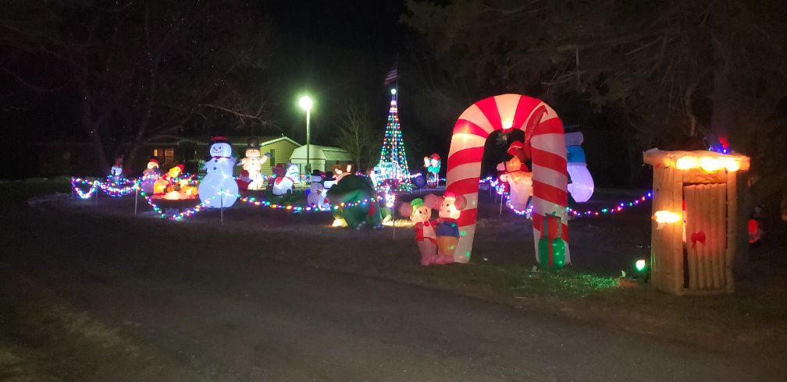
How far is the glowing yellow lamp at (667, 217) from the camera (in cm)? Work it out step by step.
Opposite edges: (652, 216), (682, 217)
Actual size ≈ 38.4 cm
Apparent size = sqrt((682 - 652)^2 + (217 - 216)^2) = 30 px
Focal length ≈ 620 px
Distance from the camera = focal length * actual size / apparent size = 620 * 38.4 / 30 = 793.6 cm
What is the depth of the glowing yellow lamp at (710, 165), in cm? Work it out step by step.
Opposite edges: (700, 164), (722, 164)
Actual size ≈ 28.3 cm
Apparent size = 722 - 700 = 22 px
Distance from the camera = focal length * actual size / apparent size = 620 * 28.3 / 22 = 797.5 cm
